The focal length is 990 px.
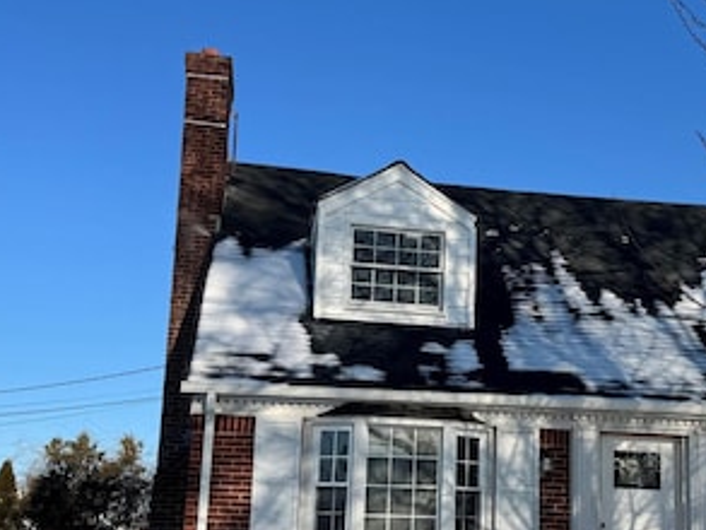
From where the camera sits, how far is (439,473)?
35.9 ft

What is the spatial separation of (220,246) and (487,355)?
3950mm

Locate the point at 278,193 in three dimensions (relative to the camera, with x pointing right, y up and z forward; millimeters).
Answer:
(-1089, 1042, 15231)

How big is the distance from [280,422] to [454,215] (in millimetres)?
3570

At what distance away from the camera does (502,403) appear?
10.8 meters

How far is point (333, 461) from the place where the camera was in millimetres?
11003

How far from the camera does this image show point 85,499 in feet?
80.7

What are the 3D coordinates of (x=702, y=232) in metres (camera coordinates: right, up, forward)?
(5.67, 0.54, 15.61)

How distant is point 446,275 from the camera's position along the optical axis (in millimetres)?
12539

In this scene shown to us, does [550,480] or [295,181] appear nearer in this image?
[550,480]

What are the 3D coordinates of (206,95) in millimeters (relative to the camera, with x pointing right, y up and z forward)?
(-2089, 2432, 14998)

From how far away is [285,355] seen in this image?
11.4m

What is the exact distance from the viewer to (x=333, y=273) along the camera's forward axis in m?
12.5

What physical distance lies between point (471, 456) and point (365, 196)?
363 centimetres

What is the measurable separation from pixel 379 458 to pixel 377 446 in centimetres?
14

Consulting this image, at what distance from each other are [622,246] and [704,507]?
5057mm

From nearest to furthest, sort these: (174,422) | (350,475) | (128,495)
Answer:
(350,475) → (174,422) → (128,495)

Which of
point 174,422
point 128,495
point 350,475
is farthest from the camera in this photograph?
point 128,495

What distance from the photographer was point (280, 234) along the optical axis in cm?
1402

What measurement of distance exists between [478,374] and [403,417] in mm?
1026

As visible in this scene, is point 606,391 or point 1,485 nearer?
point 606,391

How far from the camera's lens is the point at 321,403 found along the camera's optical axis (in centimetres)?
1103
